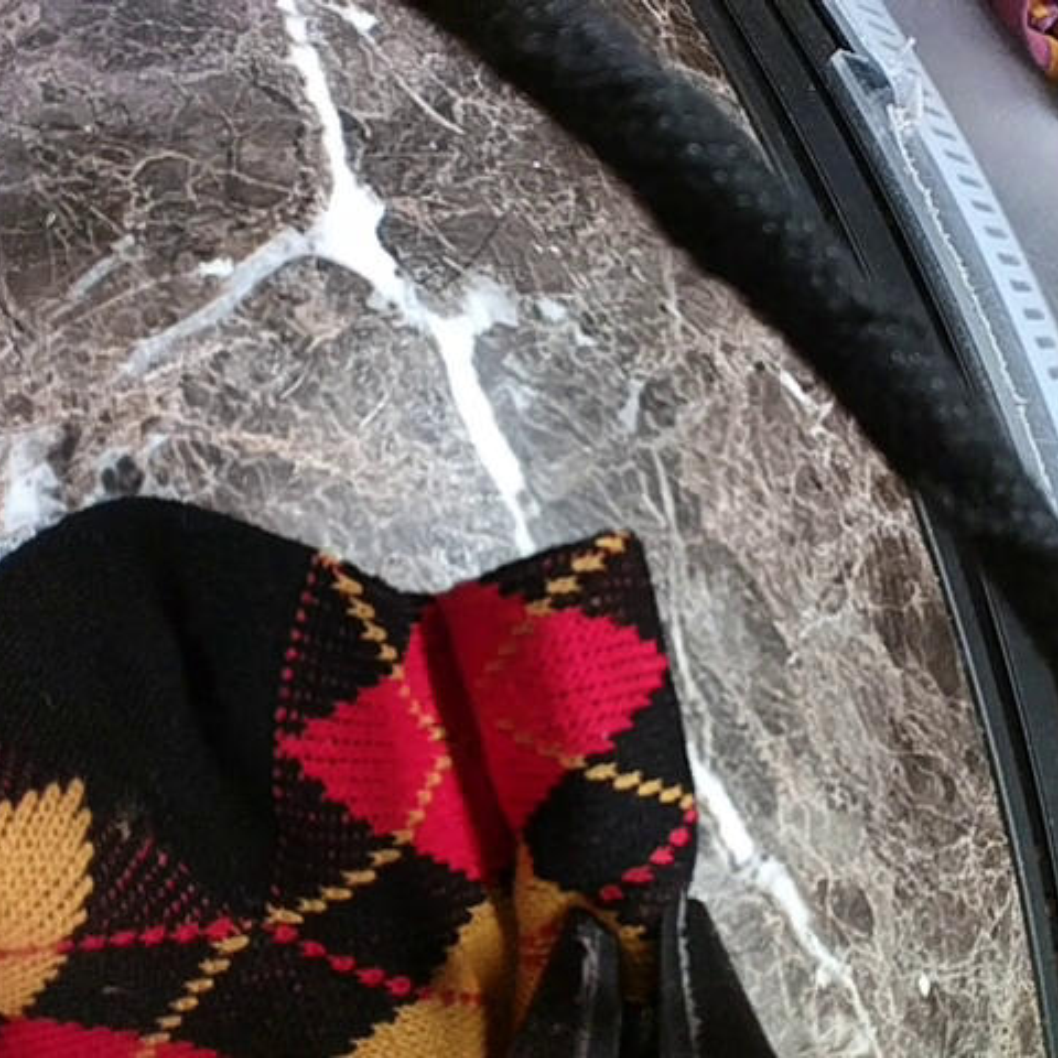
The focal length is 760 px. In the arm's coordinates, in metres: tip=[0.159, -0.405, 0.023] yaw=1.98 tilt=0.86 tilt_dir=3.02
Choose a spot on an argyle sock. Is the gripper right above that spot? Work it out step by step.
Argyle sock: pixel (373, 750)
Spot straight below the gripper: (590, 915)
Gap right in the image: about -0.036 m
Gap up in the image: about 0.024 m
Image right, in the arm's axes = (cos(yaw), sin(yaw)) = (cos(1.98), sin(1.98)) = (-0.398, 0.917)
Image up, in the arm's axes = (-sin(yaw), cos(yaw)) = (-0.917, -0.398)
Move = gap right * image right + gap up * image up = -0.036 * (-0.398, 0.917) + 0.024 * (-0.917, -0.398) = (-0.008, -0.043) m
Target = tip + move = (0.159, -0.405) + (-0.008, -0.043) = (0.151, -0.448) m
Length of the move = sqrt((-0.008)^2 + (-0.043)^2) = 0.044 m
Lined up (within 0.02 m)? 0.044 >= 0.02, so no
